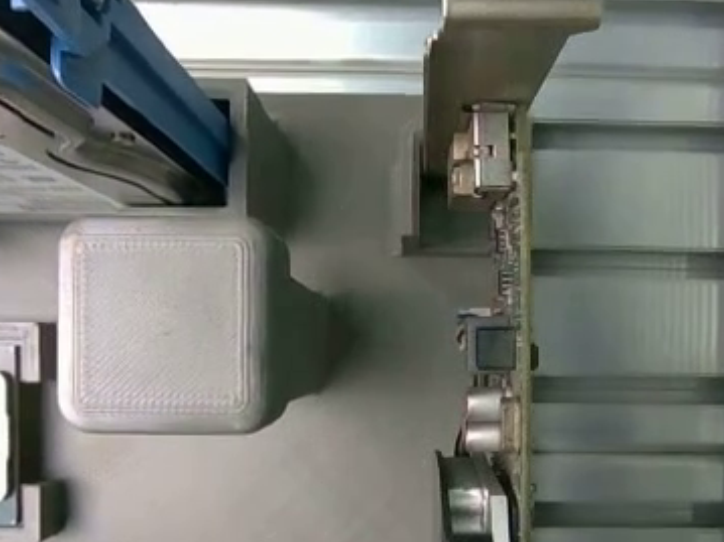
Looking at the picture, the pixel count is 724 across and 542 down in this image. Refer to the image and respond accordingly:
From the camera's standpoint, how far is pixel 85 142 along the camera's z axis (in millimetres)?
154

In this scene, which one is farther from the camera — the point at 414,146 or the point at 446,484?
the point at 414,146

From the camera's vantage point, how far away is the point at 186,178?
197 millimetres

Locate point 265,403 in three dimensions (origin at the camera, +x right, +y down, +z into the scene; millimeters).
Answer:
(-13, 18, 106)

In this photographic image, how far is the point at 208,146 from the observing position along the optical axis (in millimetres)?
199

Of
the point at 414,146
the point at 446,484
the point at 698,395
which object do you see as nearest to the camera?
the point at 446,484

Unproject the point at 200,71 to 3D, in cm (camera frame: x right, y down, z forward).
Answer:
(-5.0, -6.2, 26.3)

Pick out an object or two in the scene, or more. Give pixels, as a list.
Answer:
- gpu (495, 375)

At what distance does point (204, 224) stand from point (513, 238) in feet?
0.211

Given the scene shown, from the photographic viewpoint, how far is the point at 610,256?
24.6 cm

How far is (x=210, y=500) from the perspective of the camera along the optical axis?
0.796 feet

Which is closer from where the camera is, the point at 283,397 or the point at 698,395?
the point at 283,397

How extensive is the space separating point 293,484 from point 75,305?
0.487ft

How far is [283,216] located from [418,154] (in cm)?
5.4

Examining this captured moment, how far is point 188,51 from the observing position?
0.264 m

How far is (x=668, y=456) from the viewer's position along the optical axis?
0.238 m

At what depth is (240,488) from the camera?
9.55 inches

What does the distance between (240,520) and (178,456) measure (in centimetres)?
2.8
